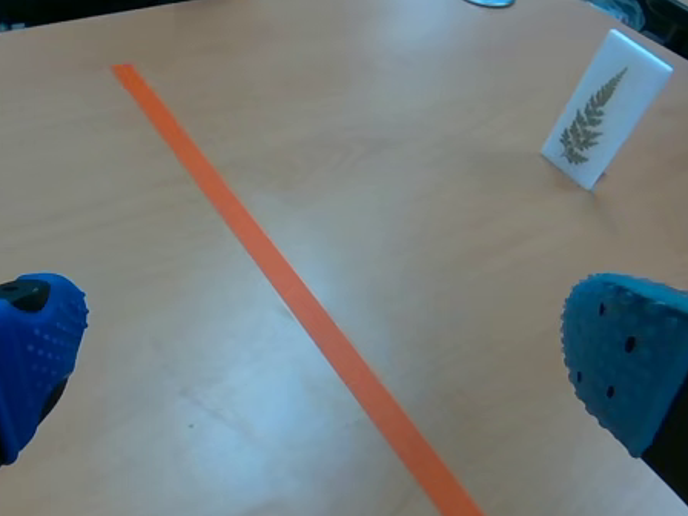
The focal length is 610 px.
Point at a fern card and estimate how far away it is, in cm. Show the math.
Location: (625, 77)
Endpoints: (562, 171), (643, 50)
Apparent size = √((643 − 562)² + (171 − 50)²) = 146 px
Physical size ≈ 10.9 cm
Depth = focal length × physical size ÷ apparent size = 610 × 10.9 ÷ 146 = 45.5 cm
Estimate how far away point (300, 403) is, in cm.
34.4
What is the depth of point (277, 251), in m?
0.417
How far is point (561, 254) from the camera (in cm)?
44.5
